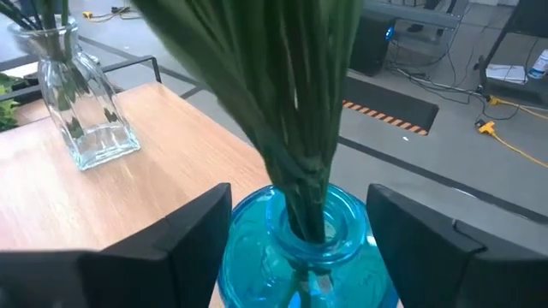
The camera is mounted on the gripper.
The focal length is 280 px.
The lateral shift required before the jaws line up with the blue vase at pixel column 282, row 272 is 0.3 inches left.
The blue vase at pixel column 282, row 272 has a depth from the camera of 4.0 inches.
To line up on the blue vase at pixel column 282, row 272, the camera view shows the gripper should go down.
